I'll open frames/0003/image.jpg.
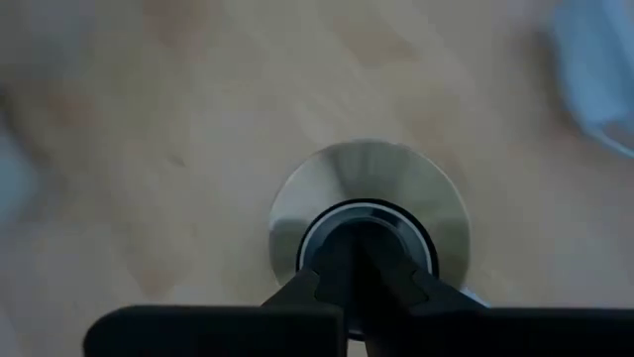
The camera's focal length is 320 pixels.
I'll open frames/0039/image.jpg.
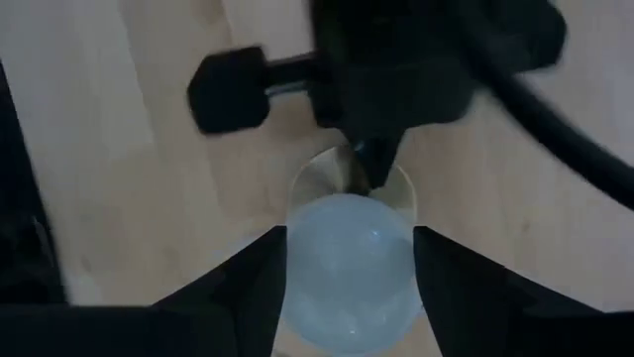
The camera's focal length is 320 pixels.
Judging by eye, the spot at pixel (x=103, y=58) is 0.26 m from the camera.
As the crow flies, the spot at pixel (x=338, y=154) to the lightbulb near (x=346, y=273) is 0.14 m.
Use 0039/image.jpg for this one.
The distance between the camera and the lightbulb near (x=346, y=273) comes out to 0.11 m.
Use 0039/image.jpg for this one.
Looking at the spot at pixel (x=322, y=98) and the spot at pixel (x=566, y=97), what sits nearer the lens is the spot at pixel (x=322, y=98).
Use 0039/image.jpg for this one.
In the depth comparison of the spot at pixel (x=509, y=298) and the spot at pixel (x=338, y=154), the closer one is the spot at pixel (x=509, y=298).
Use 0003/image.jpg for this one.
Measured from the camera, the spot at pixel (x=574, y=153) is 0.15 m away.
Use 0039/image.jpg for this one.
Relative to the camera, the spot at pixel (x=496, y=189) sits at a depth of 0.24 m.
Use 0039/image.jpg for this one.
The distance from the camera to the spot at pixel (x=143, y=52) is 0.25 m.
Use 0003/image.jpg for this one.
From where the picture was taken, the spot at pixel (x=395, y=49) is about 0.17 m away.
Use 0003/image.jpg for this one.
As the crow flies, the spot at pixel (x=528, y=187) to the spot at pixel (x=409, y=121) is 0.07 m.
